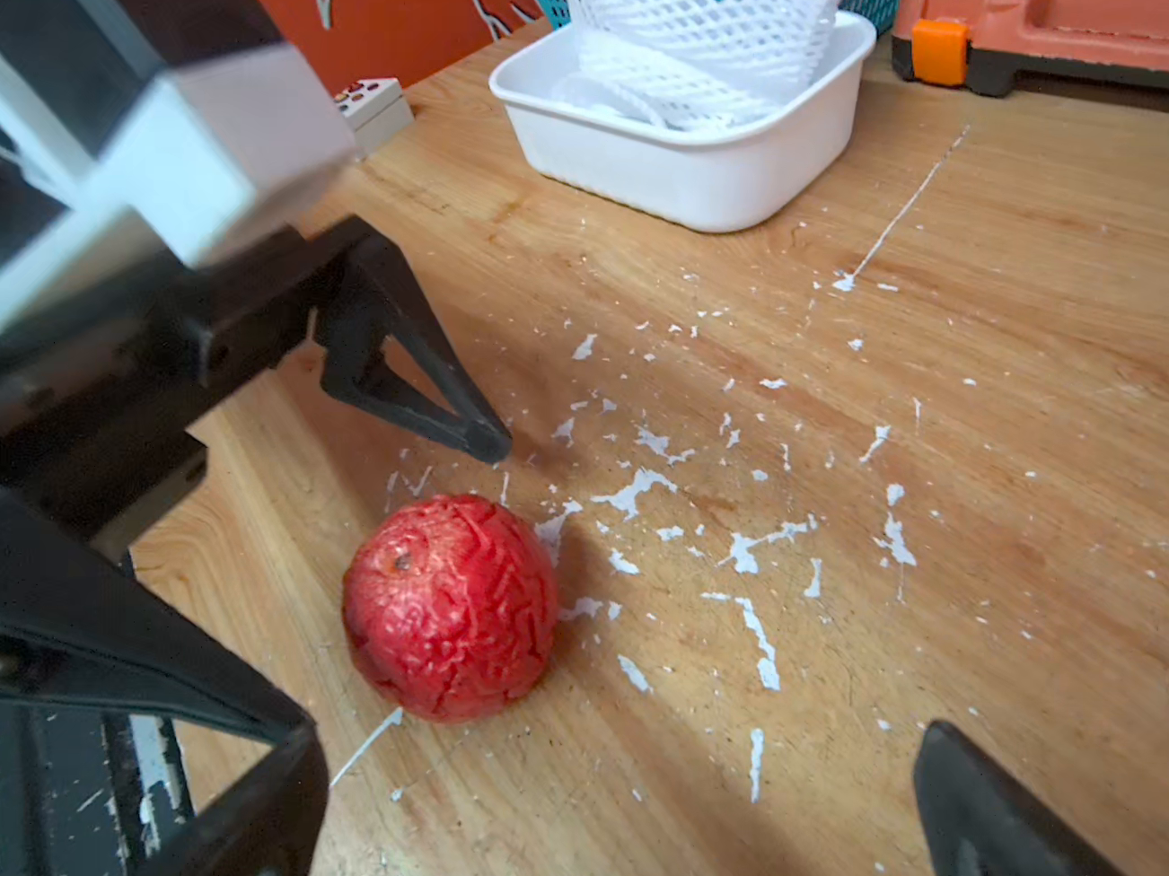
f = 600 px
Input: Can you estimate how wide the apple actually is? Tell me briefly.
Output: Maybe 2.5 inches.
